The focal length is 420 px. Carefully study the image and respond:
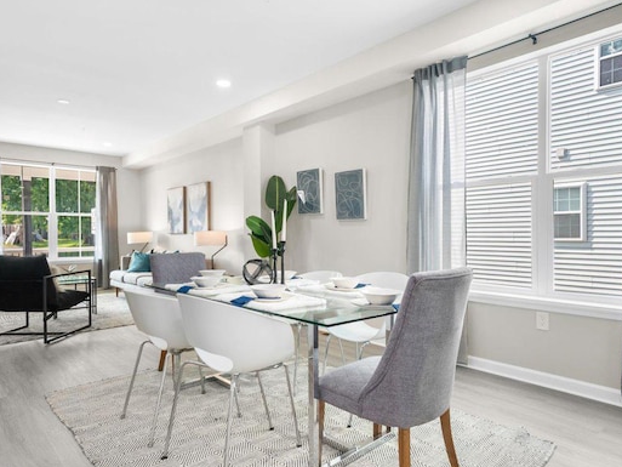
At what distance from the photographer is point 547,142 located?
9.77 feet

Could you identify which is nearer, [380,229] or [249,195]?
[380,229]

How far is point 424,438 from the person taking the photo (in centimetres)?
217

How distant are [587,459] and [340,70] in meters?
3.38

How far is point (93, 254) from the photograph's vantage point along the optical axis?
26.7 feet

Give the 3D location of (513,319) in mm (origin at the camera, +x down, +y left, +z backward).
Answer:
(625, -1471, -3041)

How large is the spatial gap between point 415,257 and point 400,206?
53 centimetres

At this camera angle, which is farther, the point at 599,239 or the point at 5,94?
the point at 5,94

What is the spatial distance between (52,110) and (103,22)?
275 cm

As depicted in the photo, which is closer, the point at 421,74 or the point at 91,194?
the point at 421,74

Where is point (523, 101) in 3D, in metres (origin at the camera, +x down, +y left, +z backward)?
(-0.98, -1.58, -3.12)

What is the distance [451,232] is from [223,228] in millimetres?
3949

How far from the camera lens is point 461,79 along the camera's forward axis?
10.7ft

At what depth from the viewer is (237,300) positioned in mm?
2066

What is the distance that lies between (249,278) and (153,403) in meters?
1.00

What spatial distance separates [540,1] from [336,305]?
7.37 ft

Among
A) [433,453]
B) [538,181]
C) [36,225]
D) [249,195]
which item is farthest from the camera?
[36,225]

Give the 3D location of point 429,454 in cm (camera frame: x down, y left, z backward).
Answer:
(106, -57, -201)

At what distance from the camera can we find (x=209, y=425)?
7.71 ft

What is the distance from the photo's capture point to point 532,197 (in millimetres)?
3043

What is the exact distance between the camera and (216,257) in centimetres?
644

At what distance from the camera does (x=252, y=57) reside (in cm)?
380

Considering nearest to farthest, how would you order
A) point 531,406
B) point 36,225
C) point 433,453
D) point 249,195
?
1. point 433,453
2. point 531,406
3. point 249,195
4. point 36,225
